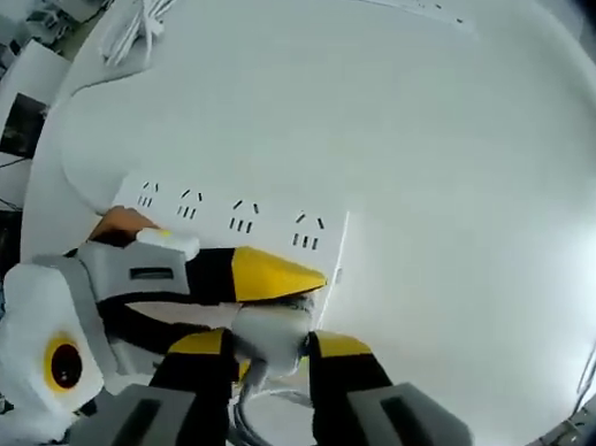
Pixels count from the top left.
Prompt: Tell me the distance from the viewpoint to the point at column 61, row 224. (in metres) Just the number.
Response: 0.205

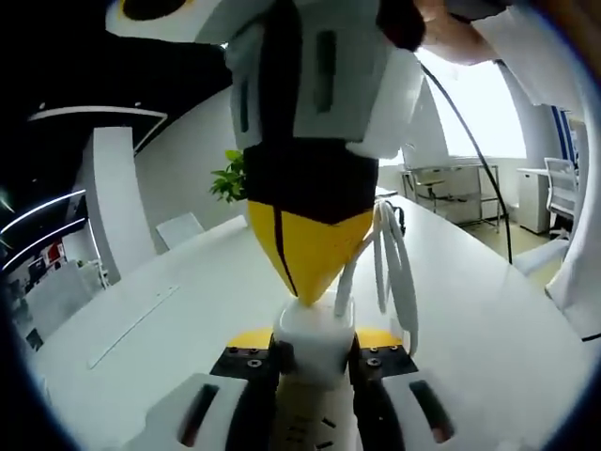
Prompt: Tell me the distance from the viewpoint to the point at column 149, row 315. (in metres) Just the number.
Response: 0.254

